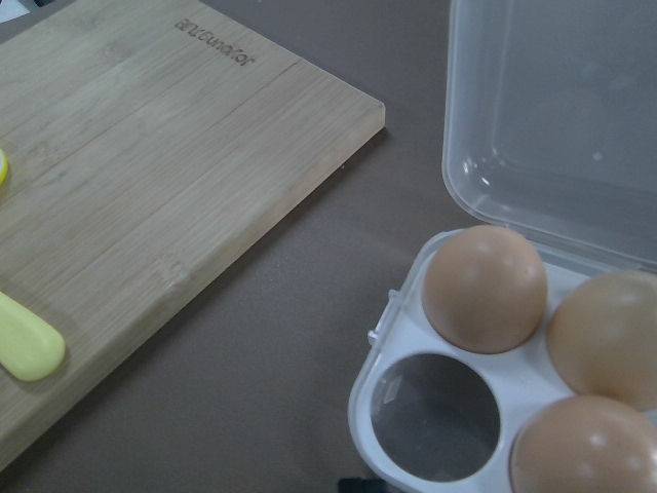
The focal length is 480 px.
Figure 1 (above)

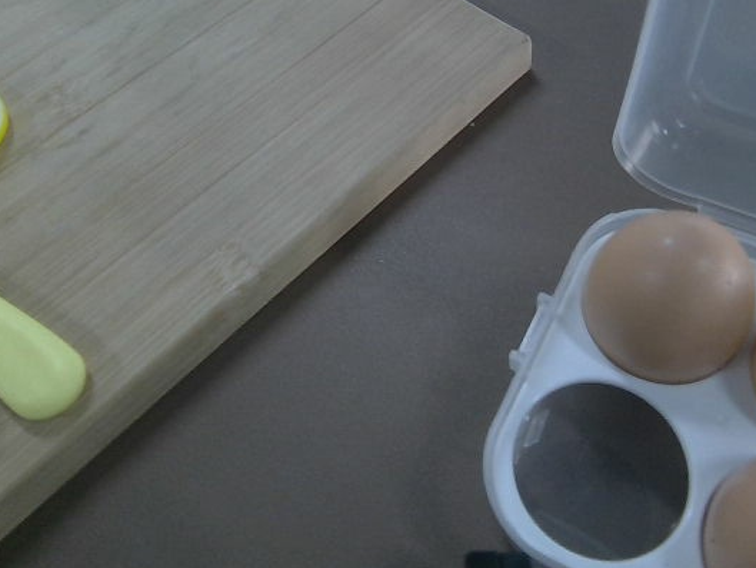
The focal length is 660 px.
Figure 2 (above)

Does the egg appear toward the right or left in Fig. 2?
right
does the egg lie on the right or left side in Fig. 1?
right
